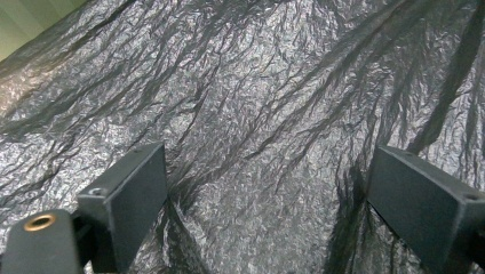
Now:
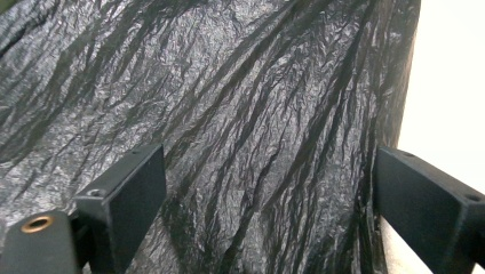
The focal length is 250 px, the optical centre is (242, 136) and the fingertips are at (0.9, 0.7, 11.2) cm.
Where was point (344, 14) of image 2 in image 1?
[443, 25]
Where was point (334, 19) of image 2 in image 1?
[434, 28]
